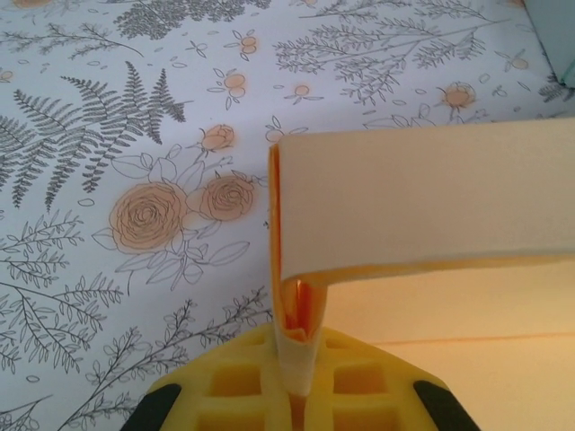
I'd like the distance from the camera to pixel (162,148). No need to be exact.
Pixel (162,148) has a depth from the camera of 20 centimeters.
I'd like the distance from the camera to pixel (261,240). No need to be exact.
Pixel (261,240) has a depth from the camera of 17 centimeters.
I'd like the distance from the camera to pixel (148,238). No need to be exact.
Pixel (148,238) has a depth from the camera of 17 centimeters.
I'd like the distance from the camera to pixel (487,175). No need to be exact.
Pixel (487,175) has a depth from the camera of 6 centimeters.
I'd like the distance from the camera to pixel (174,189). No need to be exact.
Pixel (174,189) has a depth from the camera of 18 centimeters.
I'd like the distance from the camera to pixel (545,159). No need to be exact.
Pixel (545,159) has a depth from the camera of 6 centimeters.
